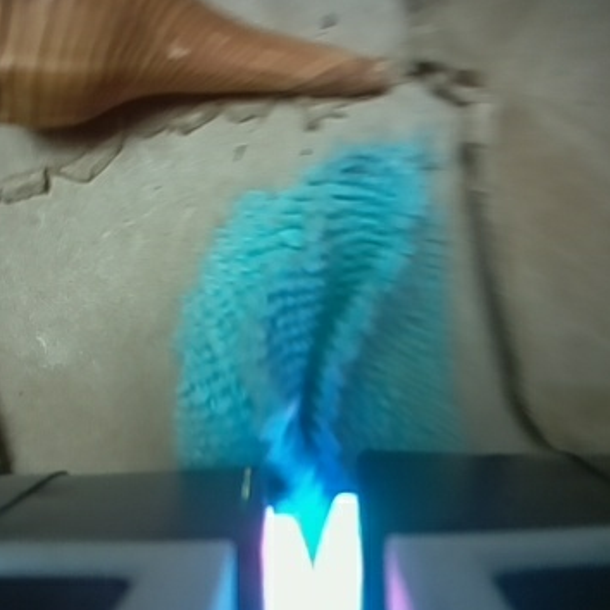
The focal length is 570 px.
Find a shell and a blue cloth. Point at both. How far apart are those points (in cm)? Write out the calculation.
Shell: pixel (71, 30), depth ≈ 8.2 cm
Blue cloth: pixel (312, 340), depth ≈ 9.4 cm
Gap in the image plane ≈ 5.9 cm
Depth gap = 9.4 − 8.2 = 1.2 cm
Distance = √(gap in the image plane² + depth gap²) = √(5.9² + 1.2²) = 6.0 cm
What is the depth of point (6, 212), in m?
0.11
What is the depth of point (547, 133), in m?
0.10
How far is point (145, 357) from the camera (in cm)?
10.9
